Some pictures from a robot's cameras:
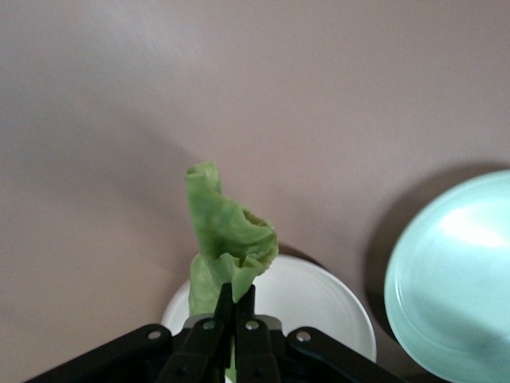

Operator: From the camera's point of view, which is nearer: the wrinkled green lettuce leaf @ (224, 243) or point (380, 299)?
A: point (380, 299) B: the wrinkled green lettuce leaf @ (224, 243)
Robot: B
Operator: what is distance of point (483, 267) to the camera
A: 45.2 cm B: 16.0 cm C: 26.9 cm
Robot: C
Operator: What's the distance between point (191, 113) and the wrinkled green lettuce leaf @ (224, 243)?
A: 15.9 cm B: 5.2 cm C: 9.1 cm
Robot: A
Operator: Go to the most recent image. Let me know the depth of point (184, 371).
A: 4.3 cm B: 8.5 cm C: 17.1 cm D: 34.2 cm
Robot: B
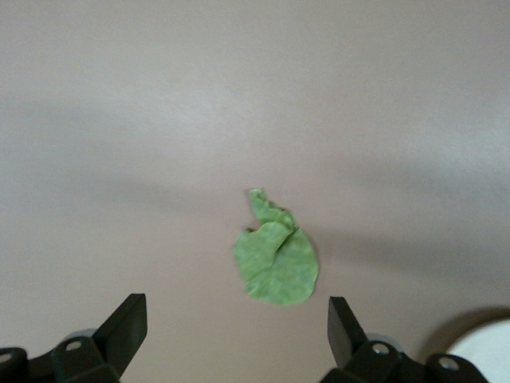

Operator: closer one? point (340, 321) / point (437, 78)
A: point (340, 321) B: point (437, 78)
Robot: A
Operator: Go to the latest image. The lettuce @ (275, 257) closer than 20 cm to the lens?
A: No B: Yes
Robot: A
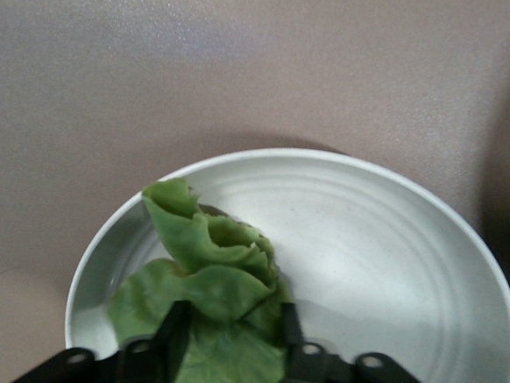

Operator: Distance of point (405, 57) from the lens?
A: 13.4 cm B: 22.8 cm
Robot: A
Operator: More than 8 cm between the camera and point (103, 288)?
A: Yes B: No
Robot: A
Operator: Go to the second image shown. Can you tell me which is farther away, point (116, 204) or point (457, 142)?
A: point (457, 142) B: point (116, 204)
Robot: B
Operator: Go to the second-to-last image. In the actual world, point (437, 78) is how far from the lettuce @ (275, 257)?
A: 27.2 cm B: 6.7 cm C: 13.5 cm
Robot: A
